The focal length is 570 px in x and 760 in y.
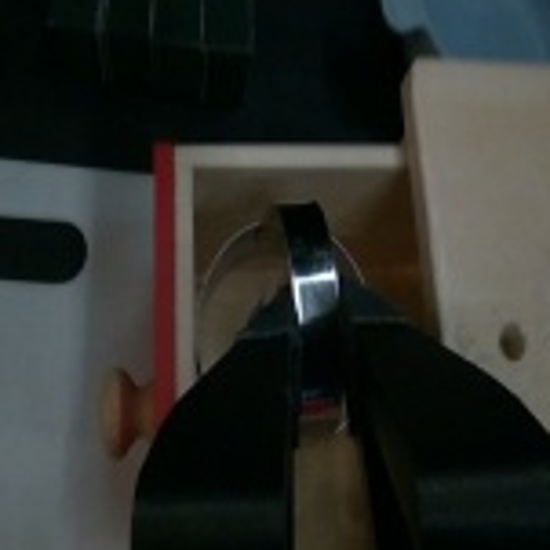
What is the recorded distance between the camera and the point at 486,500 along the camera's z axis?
7.2cm

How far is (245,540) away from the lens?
0.072m

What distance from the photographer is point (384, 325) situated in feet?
0.364

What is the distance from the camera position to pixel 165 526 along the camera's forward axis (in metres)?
0.073

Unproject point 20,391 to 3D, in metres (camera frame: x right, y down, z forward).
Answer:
(-0.124, 0.042, 0.281)

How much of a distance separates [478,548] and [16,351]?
10.34 inches

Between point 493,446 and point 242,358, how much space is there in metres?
0.044

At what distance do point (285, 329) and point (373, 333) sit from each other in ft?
0.056

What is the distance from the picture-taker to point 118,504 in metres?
0.277

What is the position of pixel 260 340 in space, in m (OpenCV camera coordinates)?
(-0.003, 0.009, 0.109)

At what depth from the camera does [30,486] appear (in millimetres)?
272

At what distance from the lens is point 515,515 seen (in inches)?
2.82

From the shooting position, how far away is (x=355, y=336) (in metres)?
0.111

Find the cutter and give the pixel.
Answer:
(307,245)

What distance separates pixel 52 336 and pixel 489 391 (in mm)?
249
